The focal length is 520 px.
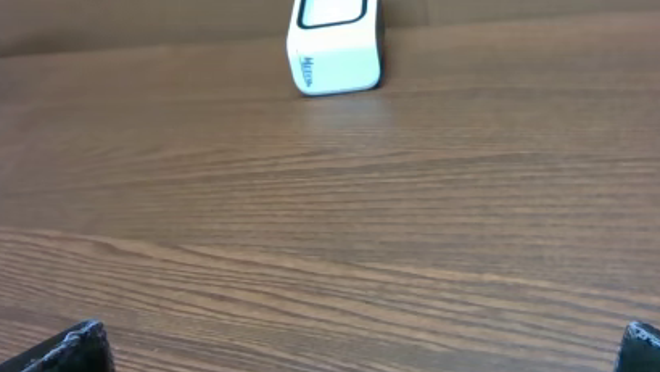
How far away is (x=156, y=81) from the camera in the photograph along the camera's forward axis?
0.674 metres

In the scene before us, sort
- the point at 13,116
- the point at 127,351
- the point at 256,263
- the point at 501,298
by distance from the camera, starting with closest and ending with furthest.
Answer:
the point at 501,298 < the point at 127,351 < the point at 256,263 < the point at 13,116

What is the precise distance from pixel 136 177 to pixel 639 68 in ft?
1.529

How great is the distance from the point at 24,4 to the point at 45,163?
17.39 inches

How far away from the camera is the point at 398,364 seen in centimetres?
27.8

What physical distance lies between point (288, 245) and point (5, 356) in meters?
0.194

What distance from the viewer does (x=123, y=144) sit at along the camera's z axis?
553 mm

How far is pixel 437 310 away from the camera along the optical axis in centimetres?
29.9

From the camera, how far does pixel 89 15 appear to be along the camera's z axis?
814 mm

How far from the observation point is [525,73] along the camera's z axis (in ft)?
1.570

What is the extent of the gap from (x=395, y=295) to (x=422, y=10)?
41.5 cm

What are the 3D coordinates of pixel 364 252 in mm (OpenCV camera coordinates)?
(24, 43, 348)

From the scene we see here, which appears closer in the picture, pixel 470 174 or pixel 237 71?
pixel 470 174

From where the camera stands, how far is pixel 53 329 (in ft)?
1.185

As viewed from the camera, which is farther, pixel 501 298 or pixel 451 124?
pixel 451 124

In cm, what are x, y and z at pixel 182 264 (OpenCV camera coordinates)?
(-10.4, 5.6, 38.3)

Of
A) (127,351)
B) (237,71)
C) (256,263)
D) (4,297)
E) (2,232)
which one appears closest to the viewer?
(127,351)

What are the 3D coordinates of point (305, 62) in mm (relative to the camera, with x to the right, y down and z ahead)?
(-24, -122, 512)

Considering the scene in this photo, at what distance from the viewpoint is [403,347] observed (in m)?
0.286

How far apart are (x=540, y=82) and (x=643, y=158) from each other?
0.438 feet

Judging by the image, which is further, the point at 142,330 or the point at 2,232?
the point at 2,232

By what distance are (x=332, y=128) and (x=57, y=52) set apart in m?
0.652

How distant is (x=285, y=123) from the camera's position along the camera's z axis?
0.511 m
